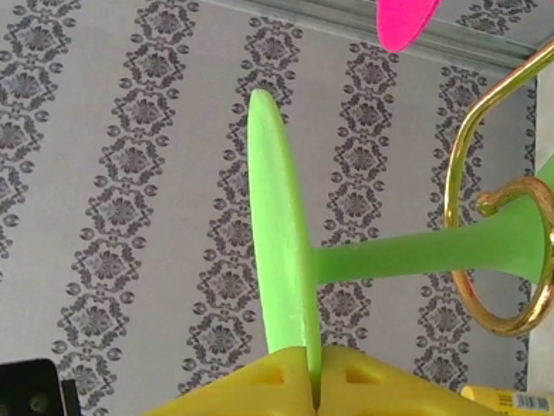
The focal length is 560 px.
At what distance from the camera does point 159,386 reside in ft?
2.021

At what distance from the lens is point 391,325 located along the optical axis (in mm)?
675

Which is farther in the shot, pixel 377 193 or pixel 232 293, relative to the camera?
pixel 377 193

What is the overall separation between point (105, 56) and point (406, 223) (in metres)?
0.418

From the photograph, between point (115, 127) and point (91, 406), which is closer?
point (91, 406)

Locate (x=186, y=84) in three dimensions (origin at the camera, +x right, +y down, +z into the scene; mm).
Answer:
(-108, -149, 672)

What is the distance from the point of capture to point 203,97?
0.675 meters

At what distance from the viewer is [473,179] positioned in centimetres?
72.6

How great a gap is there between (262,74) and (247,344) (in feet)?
1.061

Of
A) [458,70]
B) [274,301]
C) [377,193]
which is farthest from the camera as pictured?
[458,70]

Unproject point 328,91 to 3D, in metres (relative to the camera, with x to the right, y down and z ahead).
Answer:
(0.067, -0.150, 0.707)

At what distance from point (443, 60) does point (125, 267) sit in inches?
19.36

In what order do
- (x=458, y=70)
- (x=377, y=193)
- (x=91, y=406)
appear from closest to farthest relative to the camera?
(x=91, y=406), (x=377, y=193), (x=458, y=70)

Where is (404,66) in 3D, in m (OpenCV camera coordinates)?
(0.172, -0.191, 0.734)

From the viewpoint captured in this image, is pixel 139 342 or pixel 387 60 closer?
pixel 139 342

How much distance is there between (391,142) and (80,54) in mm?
394

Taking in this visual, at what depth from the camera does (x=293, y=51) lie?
706 mm

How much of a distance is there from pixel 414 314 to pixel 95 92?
0.460 meters

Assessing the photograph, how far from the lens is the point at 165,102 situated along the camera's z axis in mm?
664

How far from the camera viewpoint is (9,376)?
0.265 meters

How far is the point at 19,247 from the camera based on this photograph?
0.611m

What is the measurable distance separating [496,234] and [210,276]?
21.48 inches

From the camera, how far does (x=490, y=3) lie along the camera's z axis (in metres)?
0.661
